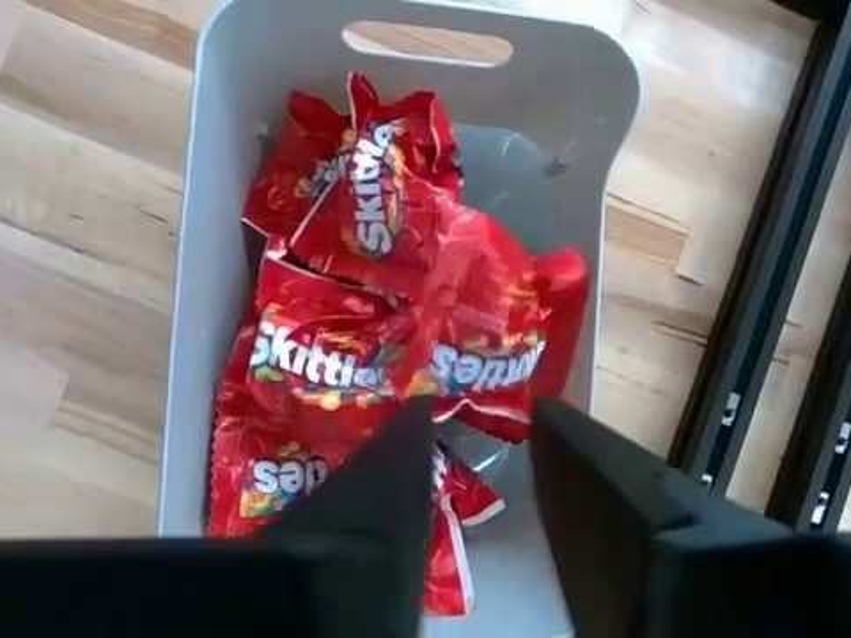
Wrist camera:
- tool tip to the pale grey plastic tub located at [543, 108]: 15 cm
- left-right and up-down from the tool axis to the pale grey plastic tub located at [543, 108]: Right: 3 cm; up: 5 cm
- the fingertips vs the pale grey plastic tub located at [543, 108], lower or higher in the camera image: Lower
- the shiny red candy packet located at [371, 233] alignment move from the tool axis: Left: 3 cm; up: 1 cm
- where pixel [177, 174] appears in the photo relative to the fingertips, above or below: Above
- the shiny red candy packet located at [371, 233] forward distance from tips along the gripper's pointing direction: 9 cm
